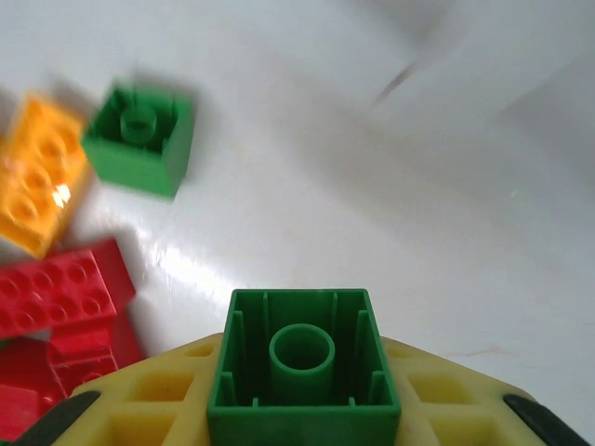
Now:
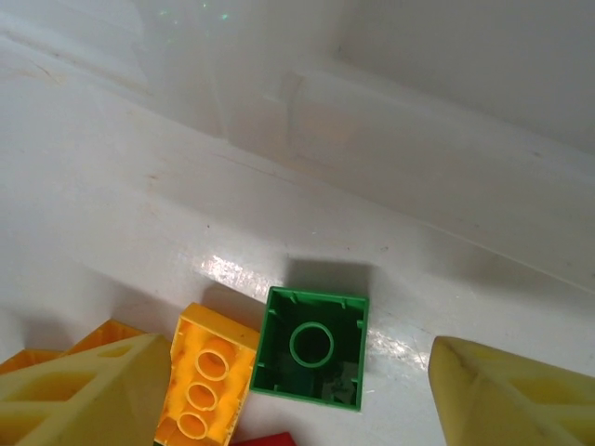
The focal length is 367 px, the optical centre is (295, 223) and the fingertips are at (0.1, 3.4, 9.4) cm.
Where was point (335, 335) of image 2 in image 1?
[159, 121]
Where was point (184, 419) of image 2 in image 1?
[16, 205]
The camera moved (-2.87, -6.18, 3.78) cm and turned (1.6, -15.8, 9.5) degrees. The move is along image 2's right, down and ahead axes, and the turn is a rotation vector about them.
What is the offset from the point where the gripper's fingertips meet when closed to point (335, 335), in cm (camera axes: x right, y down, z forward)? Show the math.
Match in image 1: (159, 121)
Lens distortion: small
Without the rotation = (159, 121) rotated by (-1.6, 15.8, -9.5) degrees = (253, 152)
Parallax in y = 152 - 335 = -183 px
Pixels from centre = 152 - 223 = -71 px
Depth = (focal length * move down - pixels from centre * move ahead) / parallax = (367 * (-6.18) - (-71) * 3.78) / (-183) = (-2268.06 - (-268.38)) / (-183) = -1999.68 / (-183) = 10.9 cm
Right of the camera = (x - centre x) * depth / focal length = (335 - 295) * 10.9 / 367 = 1.2 cm
Down from the camera = (y - centre y) * depth / focal length = (335 - 223) * 10.9 / 367 = 3.3 cm
Offset = (right, down, depth) - fingertips = (1.2, 3.3, 10.9) - (0.1, 3.4, 9.4) = (1.1, -0.1, 1.5) cm
Would closing now pinch that exact spot? maybe
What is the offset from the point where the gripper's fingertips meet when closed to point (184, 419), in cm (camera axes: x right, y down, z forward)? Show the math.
Match in image 1: (16, 205)
Lens distortion: small
Without the rotation = (16, 205) rotated by (-1.6, 15.8, -9.5) degrees = (152, 249)
Parallax in y = 249 - 419 = -170 px
Pixels from centre = 249 - 223 = 26 px
Depth = (focal length * move down - pixels from centre * move ahead) / parallax = (367 * (-6.18) - 26 * 3.78) / (-170) = (-2268.06 - 98.28) / (-170) = -2366.34 / (-170) = 13.9 cm
Right of the camera = (x - centre x) * depth / focal length = (184 - 295) * 13.9 / 367 = -4.2 cm
Down from the camera = (y - centre y) * depth / focal length = (419 - 223) * 13.9 / 367 = 7.4 cm
Offset = (right, down, depth) - fingertips = (-4.2, 7.4, 13.9) - (0.1, 3.4, 9.4) = (-4.3, 4.0, 4.5) cm
Would closing now pinch that exact spot? no
